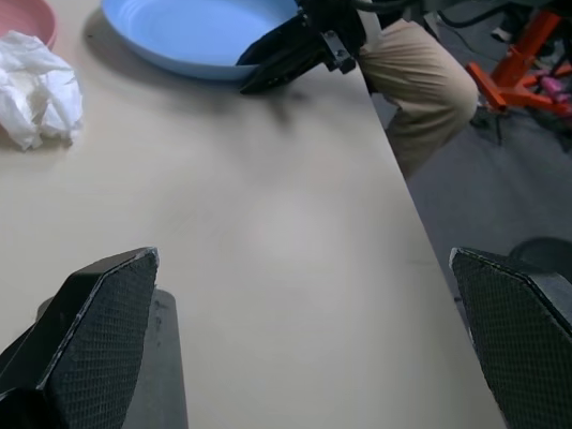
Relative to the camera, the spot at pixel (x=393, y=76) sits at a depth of 99.9 centimetres.
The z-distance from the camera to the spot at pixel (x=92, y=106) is 30.7 centimetres.
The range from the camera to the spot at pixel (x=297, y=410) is 19.5 centimetres.
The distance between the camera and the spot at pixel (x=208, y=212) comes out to 26.2 centimetres.
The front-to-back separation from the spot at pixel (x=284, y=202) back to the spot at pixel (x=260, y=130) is 4.5 centimetres.
